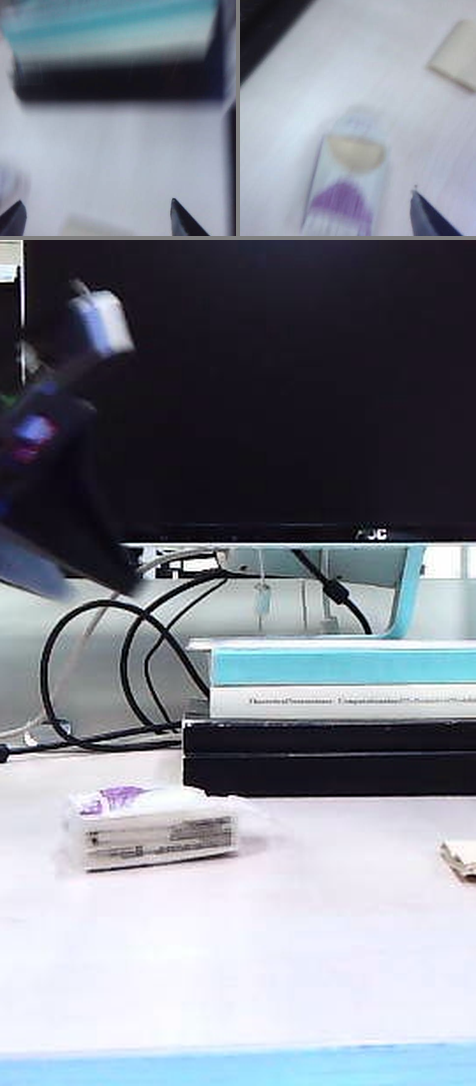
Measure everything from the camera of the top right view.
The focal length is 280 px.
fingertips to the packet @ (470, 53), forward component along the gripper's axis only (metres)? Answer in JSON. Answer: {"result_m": 0.195}
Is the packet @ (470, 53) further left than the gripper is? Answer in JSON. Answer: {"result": false}
